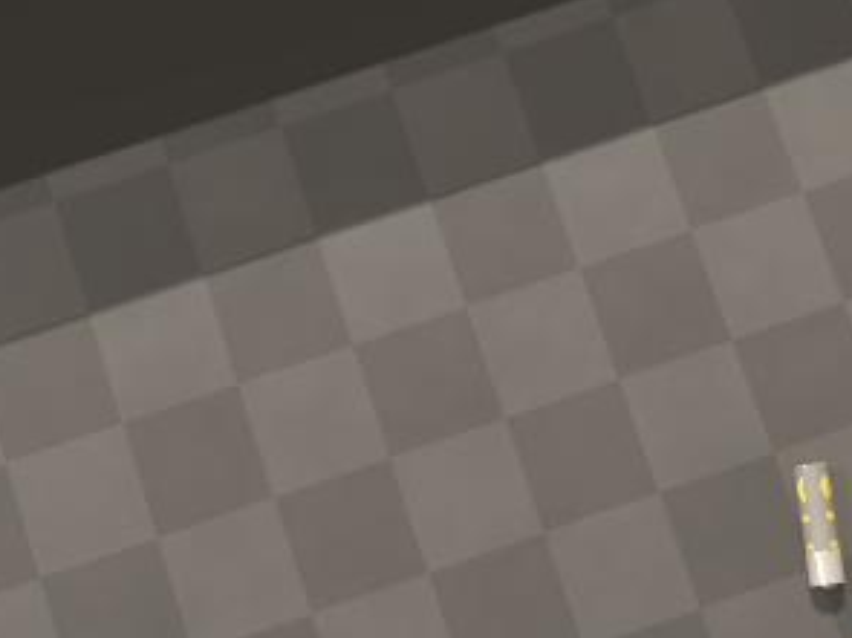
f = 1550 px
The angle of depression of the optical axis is 77°.
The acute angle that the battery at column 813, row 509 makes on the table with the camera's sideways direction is 84°.
